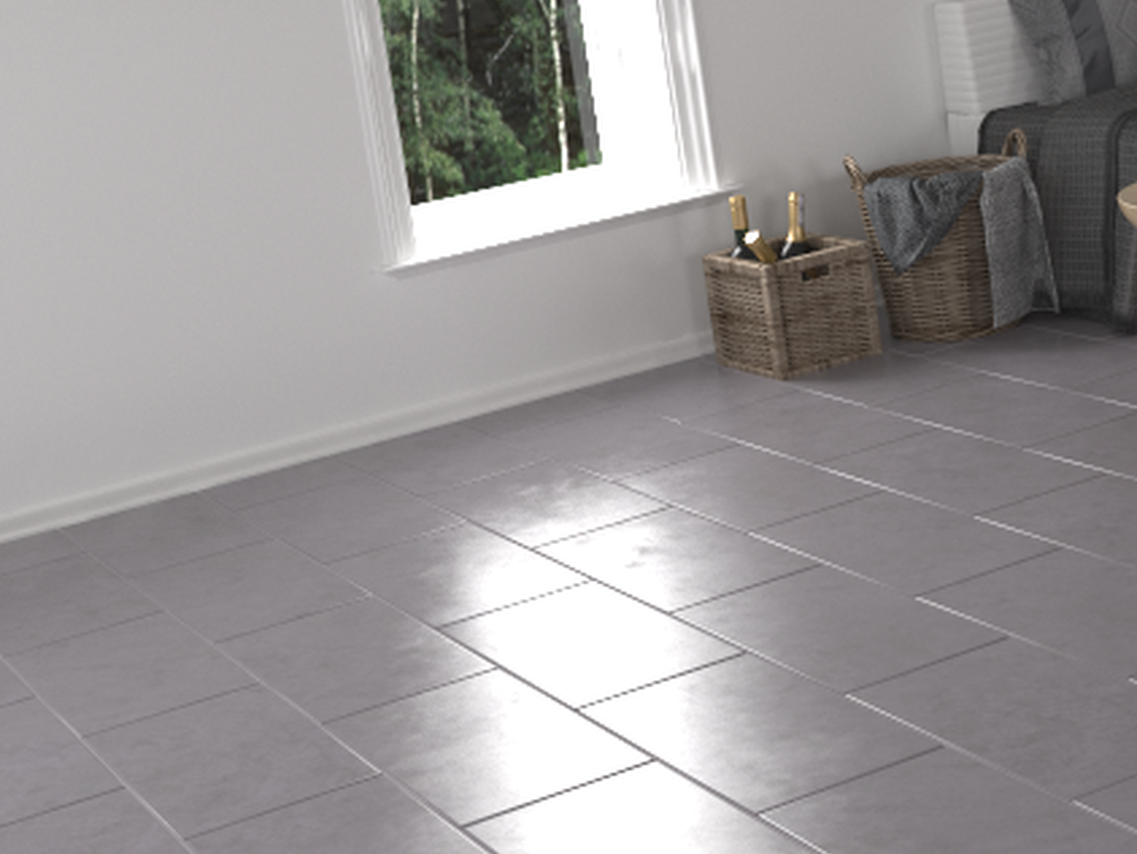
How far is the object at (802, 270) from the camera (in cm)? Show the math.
Edge pixels: (799, 192), (799, 369)
Real span: about 40.6 cm
Span in pixels = 369 - 192 = 177 px
Focal length: about 2400 px
Distance = focal length * real span / span in pixels = 2400 * 40.6 / 177 = 550.5 cm
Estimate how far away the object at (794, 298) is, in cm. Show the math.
Edge pixels: (820, 235), (820, 346)
Real span: about 24.7 cm
Span in pixels = 346 - 235 = 111 px
Distance = focal length * real span / span in pixels = 2400 * 24.7 / 111 = 534.1 cm
